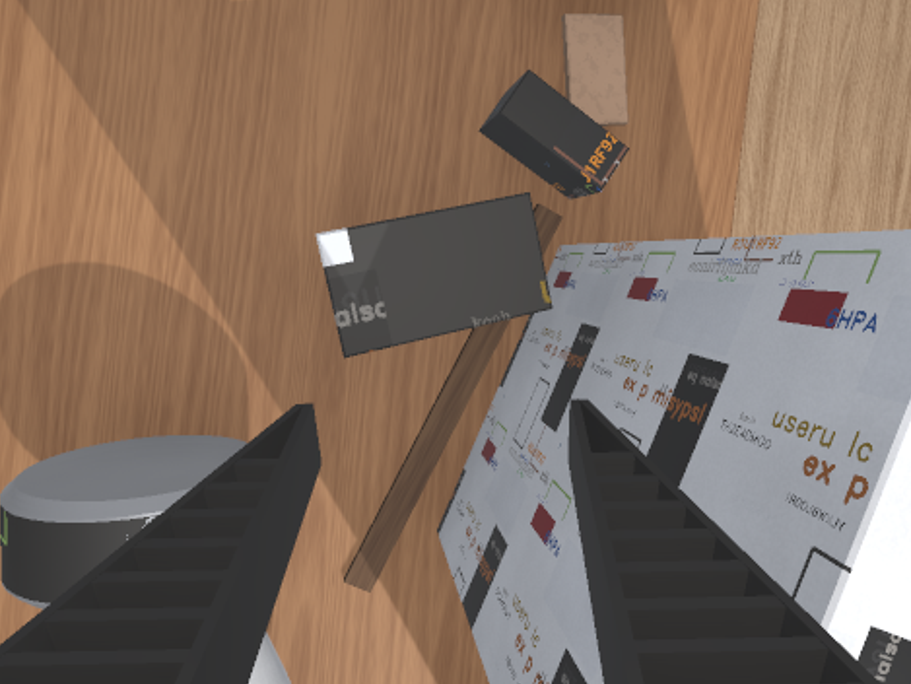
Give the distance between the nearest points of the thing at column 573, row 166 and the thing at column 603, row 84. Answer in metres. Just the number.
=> 0.005
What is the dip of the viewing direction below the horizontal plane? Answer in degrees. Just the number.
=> 78
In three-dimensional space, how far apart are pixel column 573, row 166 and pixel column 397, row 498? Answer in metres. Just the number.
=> 0.166
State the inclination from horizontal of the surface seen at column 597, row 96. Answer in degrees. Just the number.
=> 0
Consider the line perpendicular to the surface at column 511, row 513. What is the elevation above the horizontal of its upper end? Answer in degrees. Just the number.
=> 0
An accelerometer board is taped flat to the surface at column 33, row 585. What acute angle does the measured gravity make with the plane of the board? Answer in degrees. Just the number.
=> 59
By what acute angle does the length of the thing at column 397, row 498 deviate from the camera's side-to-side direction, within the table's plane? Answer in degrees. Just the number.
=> 62
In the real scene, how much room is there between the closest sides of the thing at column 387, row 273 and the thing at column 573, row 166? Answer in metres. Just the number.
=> 0.033
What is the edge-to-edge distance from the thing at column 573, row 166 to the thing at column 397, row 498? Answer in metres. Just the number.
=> 0.010
